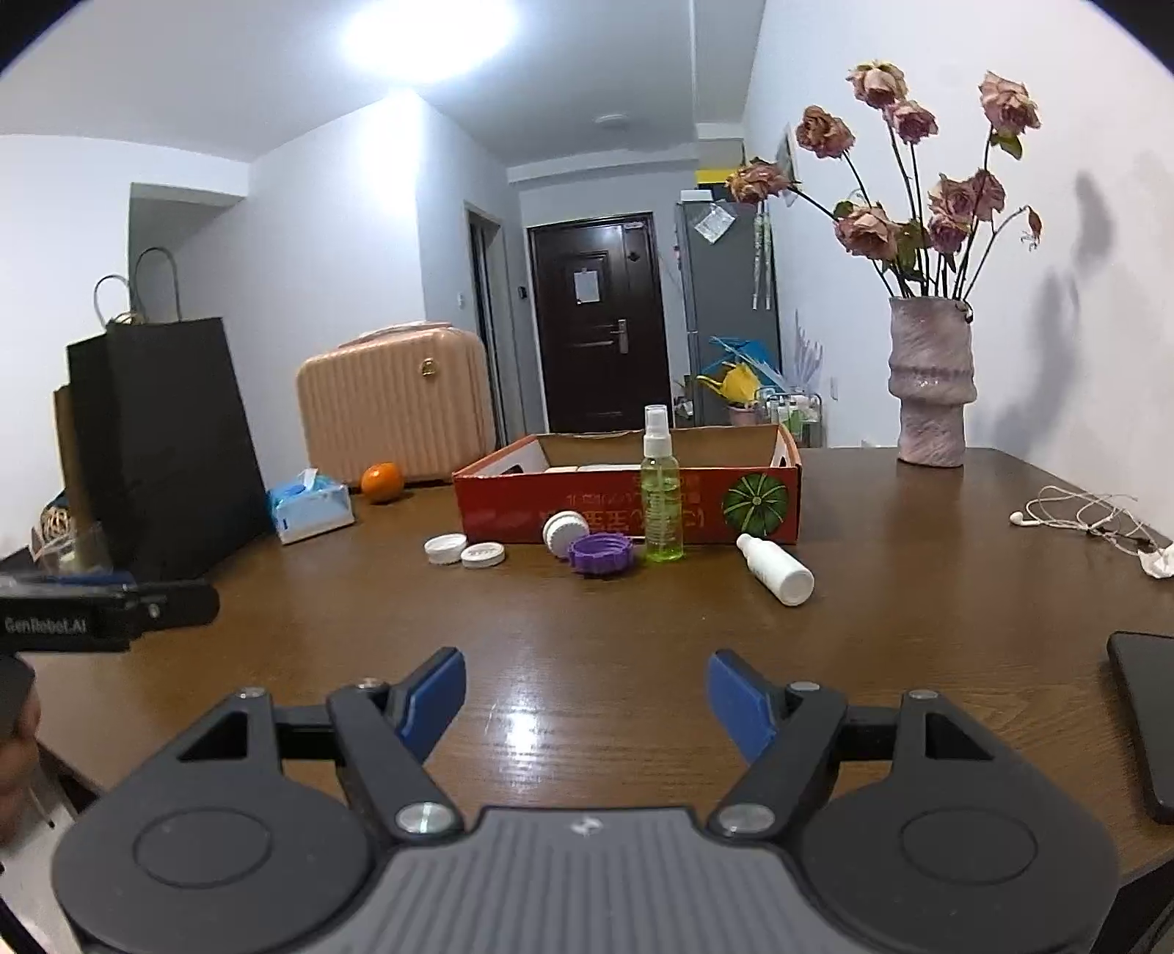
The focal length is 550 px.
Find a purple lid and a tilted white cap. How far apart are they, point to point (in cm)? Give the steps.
Purple lid: at (602, 552), depth: about 44.3 cm
Tilted white cap: at (563, 530), depth: about 47.3 cm
Difference across the image: about 3.7 cm
Depth difference = 47.3 - 44.3 = 3.0 cm
Straight-line distance = sqrt(difference across the image^2 + depth difference^2) = sqrt(3.7^2 + 3.0^2) = 4.8 cm
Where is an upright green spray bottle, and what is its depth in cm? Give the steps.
Position in the image: (661, 500)
Opposite edges: (654, 405), (666, 561)
Size in pixels = sqrt((666 - 654)^2 + (561 - 405)^2) = 156 px
Real size: about 13.0 cm
Distance = focal length * real size / size in pixels = 550 * 13.0 / 156 = 45.8 cm
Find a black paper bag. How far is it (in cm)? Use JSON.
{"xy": [166, 448], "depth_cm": 50.8}
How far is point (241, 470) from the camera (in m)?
0.660
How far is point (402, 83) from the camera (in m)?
2.316
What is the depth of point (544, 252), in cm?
471.1
